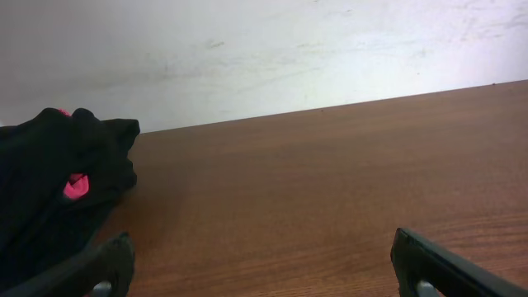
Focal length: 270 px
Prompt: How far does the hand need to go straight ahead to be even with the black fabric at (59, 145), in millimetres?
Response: Close to 176 millimetres.

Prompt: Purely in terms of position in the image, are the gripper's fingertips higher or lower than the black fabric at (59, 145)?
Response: The gripper's fingertips are lower in the image.

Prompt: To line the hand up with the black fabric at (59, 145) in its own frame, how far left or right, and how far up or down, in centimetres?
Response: The alignment correction needed for the black fabric at (59, 145) in gripper coordinates is 21.1 centimetres to the left and 4.5 centimetres down.

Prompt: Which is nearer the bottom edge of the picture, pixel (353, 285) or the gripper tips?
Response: Pixel (353, 285) is closer to the bottom edge than the gripper tips.

